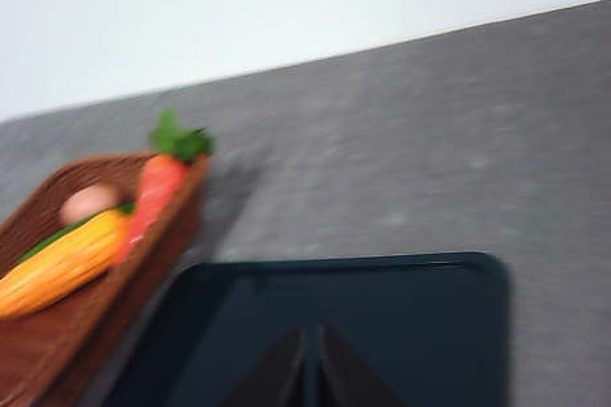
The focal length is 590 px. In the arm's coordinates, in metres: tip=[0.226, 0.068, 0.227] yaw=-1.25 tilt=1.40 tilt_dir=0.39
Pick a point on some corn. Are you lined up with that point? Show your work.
Corn: at (56, 267)
Spot straight below the gripper: below the image
Gap right in the image ≈ -0.275 m
Gap up in the image ≈ 0.300 m
Image right, in the arm's axes = (cos(yaw), sin(yaw)) = (cos(-1.25), sin(-1.25)) = (0.315, -0.949)
Image up, in the arm's axes = (-sin(yaw), cos(yaw)) = (0.949, 0.315)
Move = gap right · image right + gap up · image up = -0.275 · (0.315, -0.949) + 0.300 · (0.949, 0.315) = (0.198, 0.355) m
New position = tip + move = (0.226, 0.068) + (0.198, 0.355) = (0.424, 0.423) m
Length of the move = √(0.198² + 0.355²) = 0.406 m
Lined up (within 0.02 m)? 0.406 ≥ 0.02, so no
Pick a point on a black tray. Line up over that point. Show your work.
Black tray: at (402, 333)
Spot straight below the gripper: below the image
Gap right in the image ≈ -0.009 m
Gap up in the image ≈ 0.184 m
Image right, in the arm's axes = (cos(yaw), sin(yaw)) = (cos(-1.25), sin(-1.25)) = (0.315, -0.949)
Image up, in the arm's axes = (-sin(yaw), cos(yaw)) = (0.949, 0.315)
Move = gap right · image right + gap up · image up = -0.009 · (0.315, -0.949) + 0.184 · (0.949, 0.315) = (0.172, 0.067) m
New position = tip + move = (0.226, 0.068) + (0.172, 0.067) = (0.398, 0.135) m
Length of the move = √(0.172² + 0.067²) = 0.185 m
Lined up already (within 0.02 m)? 0.185 ≥ 0.02, so no
